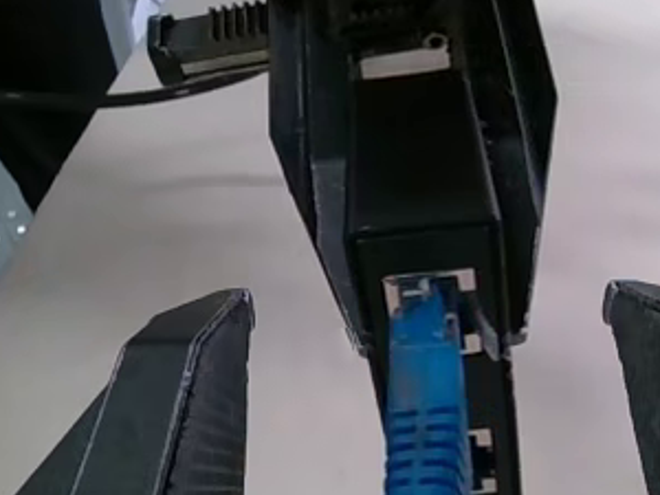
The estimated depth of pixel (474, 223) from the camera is 4.5 inches.
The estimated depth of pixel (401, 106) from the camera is 5.1 inches.
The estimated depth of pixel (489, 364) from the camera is 4.9 inches.
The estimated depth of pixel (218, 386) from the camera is 3.3 inches.
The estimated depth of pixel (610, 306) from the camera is 4.4 inches.
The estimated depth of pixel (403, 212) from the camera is 4.6 inches.
